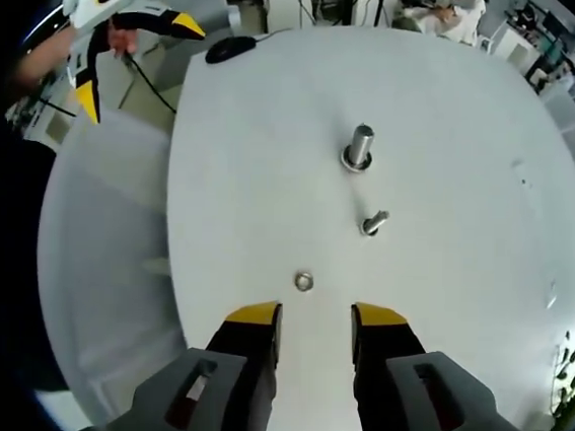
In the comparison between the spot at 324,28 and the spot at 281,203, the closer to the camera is the spot at 281,203.
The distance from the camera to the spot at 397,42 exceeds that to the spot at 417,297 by 13.5 cm.
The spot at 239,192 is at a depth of 25.2 cm.
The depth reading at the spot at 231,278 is 22.5 cm.
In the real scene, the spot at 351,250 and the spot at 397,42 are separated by 49.3 cm, point to point.
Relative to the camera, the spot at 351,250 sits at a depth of 21.9 cm.
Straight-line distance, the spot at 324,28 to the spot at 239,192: 44.2 cm.
